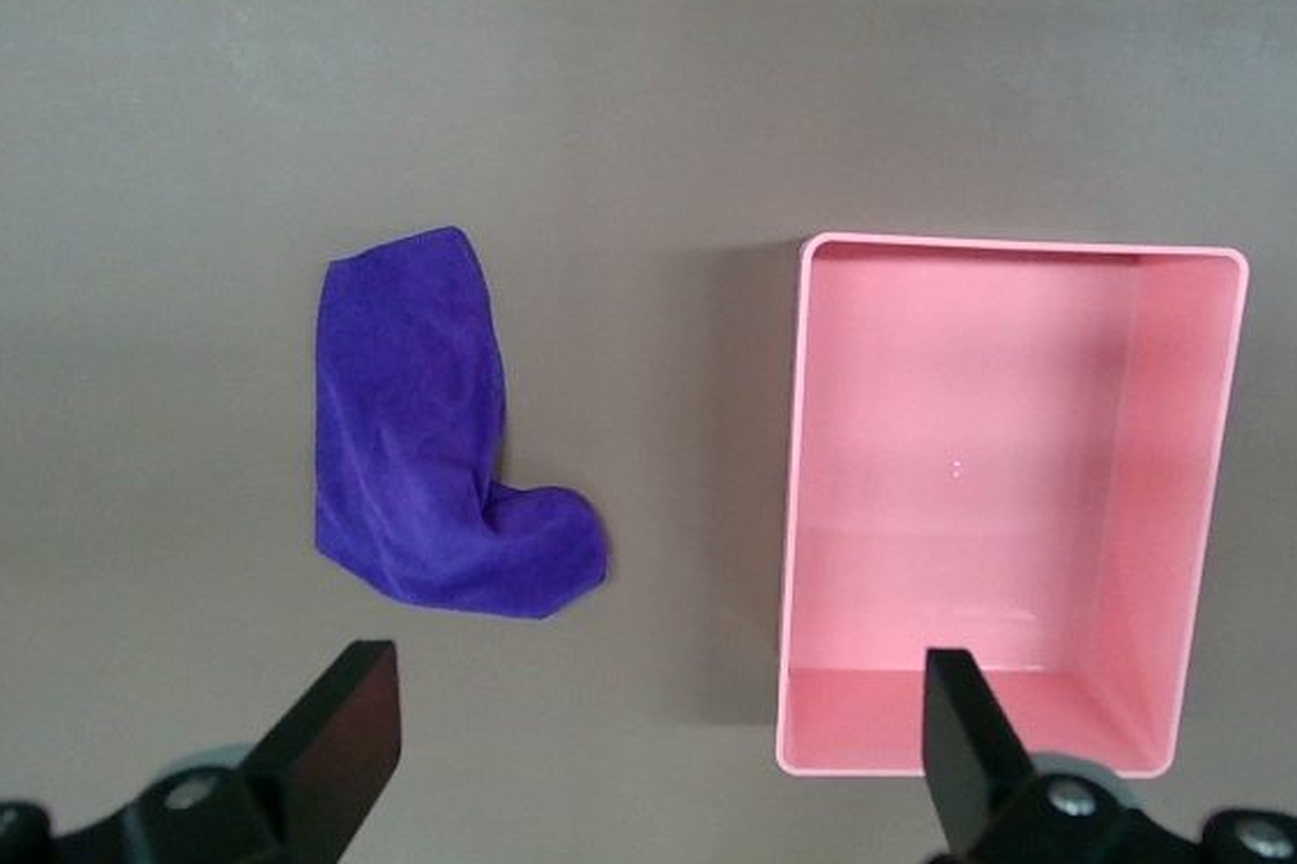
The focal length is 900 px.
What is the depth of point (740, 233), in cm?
56.2
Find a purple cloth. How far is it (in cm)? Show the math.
Pixel: (413, 514)
Endpoints: (332, 264), (493, 610)
Apparent size = sqrt((493 - 332)**2 + (610 - 264)**2) = 382 px
True size ~ 25.0 cm
Distance = focal length * true size / apparent size = 900 * 25.0 / 382 = 58.9 cm
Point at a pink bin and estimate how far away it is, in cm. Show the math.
Pixel: (1012, 404)
Endpoints: (790, 499), (1207, 521)
Apparent size = sqrt((1207 - 790)**2 + (521 - 499)**2) = 418 px
True size ~ 24.9 cm
Distance = focal length * true size / apparent size = 900 * 24.9 / 418 = 53.6 cm
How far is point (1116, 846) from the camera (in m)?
0.097
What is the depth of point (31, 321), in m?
0.559
